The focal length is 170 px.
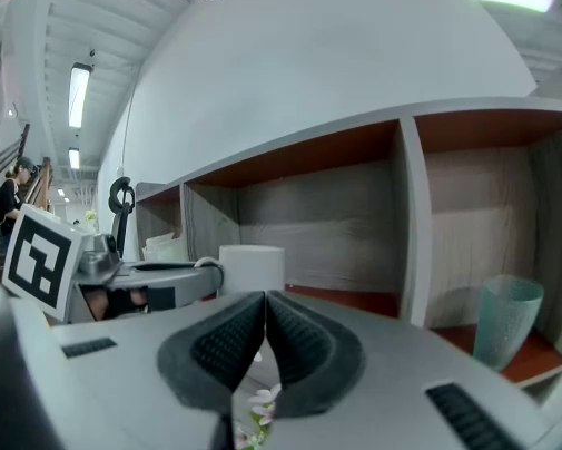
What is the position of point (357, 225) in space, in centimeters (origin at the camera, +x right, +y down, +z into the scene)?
(11.9, 0.2, 25.2)

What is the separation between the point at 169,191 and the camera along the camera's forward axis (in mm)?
299

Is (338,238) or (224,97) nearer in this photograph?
(338,238)

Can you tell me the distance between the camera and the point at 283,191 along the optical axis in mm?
307

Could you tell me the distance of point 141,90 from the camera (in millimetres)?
784

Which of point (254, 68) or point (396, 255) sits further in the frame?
point (254, 68)

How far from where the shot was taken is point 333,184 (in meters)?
0.264

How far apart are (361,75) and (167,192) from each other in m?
0.445

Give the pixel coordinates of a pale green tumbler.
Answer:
(506, 318)

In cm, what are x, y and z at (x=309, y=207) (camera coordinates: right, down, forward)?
(5.0, -2.9, 28.7)

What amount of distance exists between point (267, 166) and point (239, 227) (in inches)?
7.22

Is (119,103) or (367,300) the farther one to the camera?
(119,103)

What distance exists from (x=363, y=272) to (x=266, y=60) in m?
0.495

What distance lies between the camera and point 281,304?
0.091m

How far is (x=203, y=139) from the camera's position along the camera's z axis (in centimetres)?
41.9

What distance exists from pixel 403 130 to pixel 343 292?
0.799ft

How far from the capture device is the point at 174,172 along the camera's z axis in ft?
1.661

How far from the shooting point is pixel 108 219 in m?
1.484
